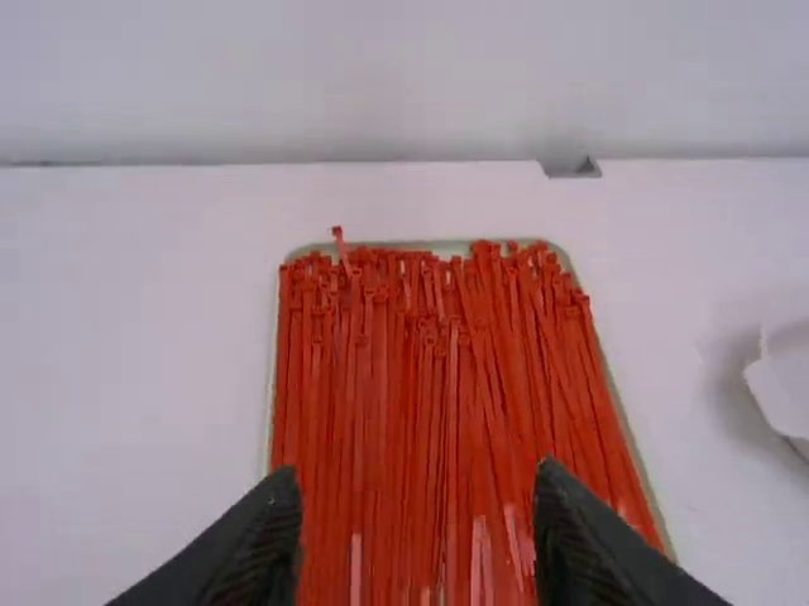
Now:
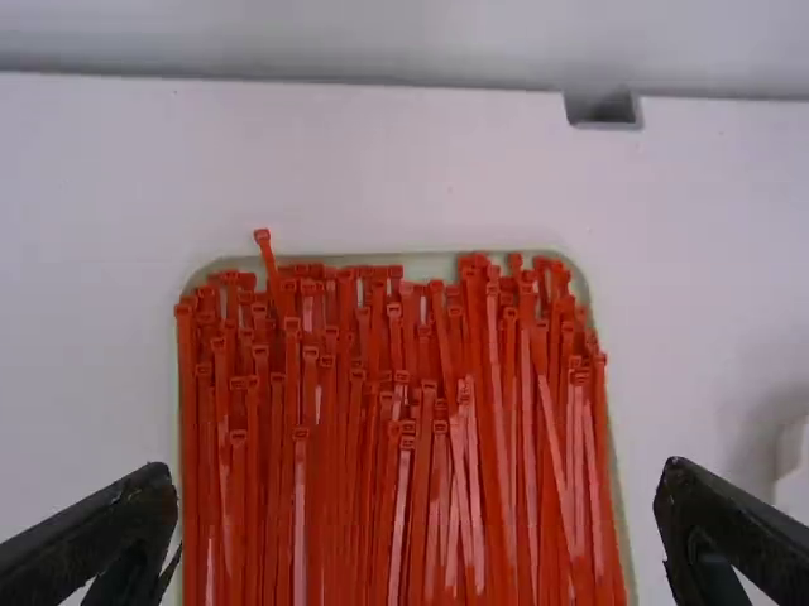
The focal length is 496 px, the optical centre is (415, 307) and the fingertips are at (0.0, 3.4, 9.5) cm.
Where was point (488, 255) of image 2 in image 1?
[493, 242]
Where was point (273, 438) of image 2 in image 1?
[342, 345]
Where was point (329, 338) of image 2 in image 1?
[381, 288]
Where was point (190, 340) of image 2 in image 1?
[287, 285]
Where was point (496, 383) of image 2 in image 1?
[505, 316]
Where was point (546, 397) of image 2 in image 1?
[545, 326]
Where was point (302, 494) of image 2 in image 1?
[362, 378]
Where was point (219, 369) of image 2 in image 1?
[306, 301]
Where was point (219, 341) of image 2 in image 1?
[306, 289]
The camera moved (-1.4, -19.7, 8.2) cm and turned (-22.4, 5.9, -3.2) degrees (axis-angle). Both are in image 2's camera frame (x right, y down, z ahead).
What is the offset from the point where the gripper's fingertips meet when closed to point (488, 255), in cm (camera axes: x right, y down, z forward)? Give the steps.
In image 1: (493, 242)
Lens distortion: small
Without the rotation = (493, 242) rotated by (22.4, -5.9, 3.2) degrees = (458, 28)
Shift in y = 28 - 255 = -227 px
Pixels from centre = 28 - 307 = -279 px
Depth = (focal length · move down - pixels from centre · move ahead) / shift = (496 · (-19.7) - (-279) · 8.2) / (-227) = (-9771.2 - (-2287.8)) / (-227) = -7483.4 / (-227) = 33.0 cm
Right of the camera = (x - centre x) · depth / focal length = (488 - 415) · 33.0 / 496 = 4.9 cm
Down from the camera = (y - centre y) · depth / focal length = (255 - 307) · 33.0 / 496 = -3.5 cm
Offset = (right, down, depth) - fingertips = (4.9, -3.5, 33.0) - (0.0, 3.4, 9.5) = (4.9, -6.9, 23.5) cm
If I closed now, would that point be between the fingertips? no
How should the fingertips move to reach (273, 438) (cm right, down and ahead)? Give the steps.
In image 1: (342, 345)
Lens distortion: small
Without the rotation = (342, 345) rotated by (22.4, -5.9, 3.2) degrees = (287, 138)
Shift in y = 138 - 438 = -300 px
Pixels from centre = 138 - 307 = -169 px
Depth = (focal length · move down - pixels from centre · move ahead) / shift = (496 · (-19.7) - (-169) · 8.2) / (-300) = (-9771.2 - (-1385.8)) / (-300) = -8385.4 / (-300) = 28.0 cm
Right of the camera = (x - centre x) · depth / focal length = (273 - 415) · 28.0 / 496 = -8.0 cm
Down from the camera = (y - centre y) · depth / focal length = (438 - 307) · 28.0 / 496 = 7.4 cm
Offset = (right, down, depth) - fingertips = (-8.0, 7.4, 28.0) - (0.0, 3.4, 9.5) = (-8.0, 4.0, 18.5) cm
If I closed now, would that point be between the fingertips? no
